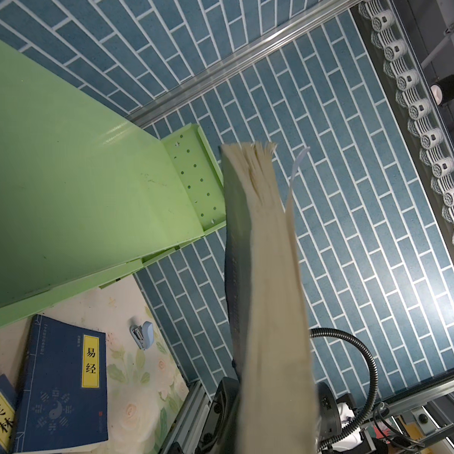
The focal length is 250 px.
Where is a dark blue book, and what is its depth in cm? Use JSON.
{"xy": [62, 399], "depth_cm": 39.3}
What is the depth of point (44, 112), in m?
0.223
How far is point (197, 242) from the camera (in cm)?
75.9
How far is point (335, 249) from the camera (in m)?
0.733
